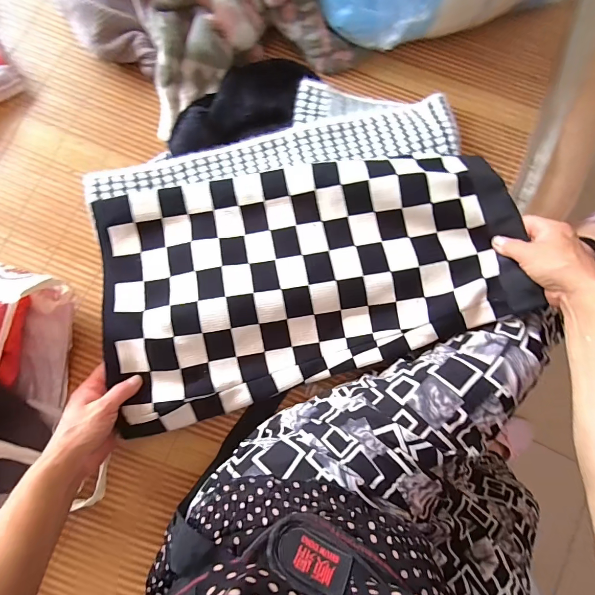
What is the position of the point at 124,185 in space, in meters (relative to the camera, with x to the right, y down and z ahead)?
(-0.226, -0.147, 0.457)

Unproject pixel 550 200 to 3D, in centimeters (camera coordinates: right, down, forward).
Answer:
(37.2, -14.2, 51.2)

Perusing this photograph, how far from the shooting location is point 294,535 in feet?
0.898

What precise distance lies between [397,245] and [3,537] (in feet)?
1.499

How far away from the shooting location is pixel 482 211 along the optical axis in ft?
1.314

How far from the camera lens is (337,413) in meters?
0.367

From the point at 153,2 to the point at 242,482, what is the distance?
1.930 ft

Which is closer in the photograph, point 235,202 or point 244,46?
point 235,202

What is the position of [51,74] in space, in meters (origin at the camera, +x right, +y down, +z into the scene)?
(-0.354, -0.321, 0.502)

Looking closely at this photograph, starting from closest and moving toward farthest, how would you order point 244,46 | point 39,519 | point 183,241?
point 39,519 < point 183,241 < point 244,46

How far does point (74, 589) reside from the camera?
1.319 ft

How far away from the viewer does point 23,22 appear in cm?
50.9

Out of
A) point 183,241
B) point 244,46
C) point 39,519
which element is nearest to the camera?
point 39,519

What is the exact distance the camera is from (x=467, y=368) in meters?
0.373

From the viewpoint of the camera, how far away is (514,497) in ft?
1.717

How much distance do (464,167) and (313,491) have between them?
0.393 meters

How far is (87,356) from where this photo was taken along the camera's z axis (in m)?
0.456

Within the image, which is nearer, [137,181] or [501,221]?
[501,221]

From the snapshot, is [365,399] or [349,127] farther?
[349,127]

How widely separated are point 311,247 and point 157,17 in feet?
1.185

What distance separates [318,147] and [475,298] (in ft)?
0.919

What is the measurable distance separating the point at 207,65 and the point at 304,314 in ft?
1.196

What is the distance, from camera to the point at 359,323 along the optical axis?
1.429 ft
